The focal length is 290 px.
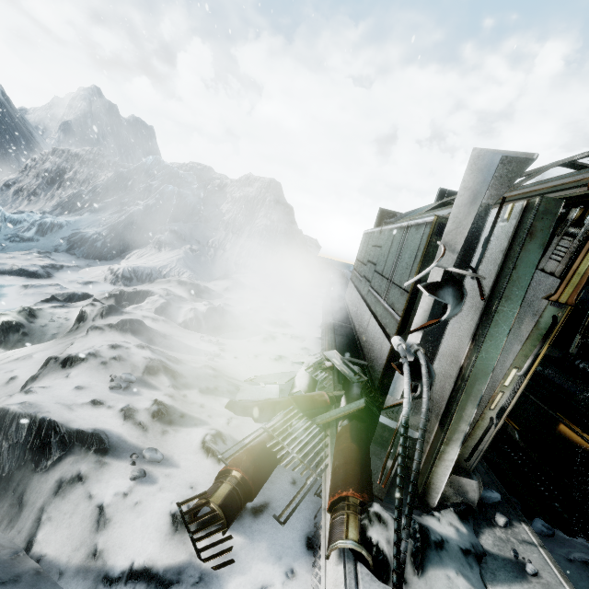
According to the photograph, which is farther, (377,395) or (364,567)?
(377,395)

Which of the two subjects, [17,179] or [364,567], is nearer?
[364,567]

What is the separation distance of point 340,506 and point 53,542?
2.05 metres

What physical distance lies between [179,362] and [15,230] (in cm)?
1195

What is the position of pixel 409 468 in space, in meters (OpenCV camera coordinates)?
(1.17, 1.77, 2.99)

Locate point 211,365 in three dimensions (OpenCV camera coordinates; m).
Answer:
(-1.30, 1.12, 4.61)

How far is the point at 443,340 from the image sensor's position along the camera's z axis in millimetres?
3082

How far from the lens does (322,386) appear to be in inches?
180

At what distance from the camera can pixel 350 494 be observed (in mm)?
2297

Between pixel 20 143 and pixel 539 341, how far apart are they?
1962 inches

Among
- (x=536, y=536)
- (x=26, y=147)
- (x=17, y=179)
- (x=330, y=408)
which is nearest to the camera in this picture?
(x=536, y=536)

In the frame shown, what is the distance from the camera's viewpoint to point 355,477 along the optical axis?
247cm

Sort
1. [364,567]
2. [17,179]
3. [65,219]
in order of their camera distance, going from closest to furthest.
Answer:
[364,567]
[65,219]
[17,179]

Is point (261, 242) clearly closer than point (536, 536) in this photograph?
No

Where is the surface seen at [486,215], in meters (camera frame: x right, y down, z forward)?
(1.72, -0.70, 2.63)

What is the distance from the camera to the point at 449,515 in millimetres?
2451

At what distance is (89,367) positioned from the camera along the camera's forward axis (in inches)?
130

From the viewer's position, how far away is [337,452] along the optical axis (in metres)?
2.89

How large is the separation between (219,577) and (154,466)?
100 centimetres

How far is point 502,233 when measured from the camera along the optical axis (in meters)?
2.47

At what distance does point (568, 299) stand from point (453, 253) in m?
0.86

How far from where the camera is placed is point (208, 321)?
606cm

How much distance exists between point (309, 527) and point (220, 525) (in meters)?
0.71
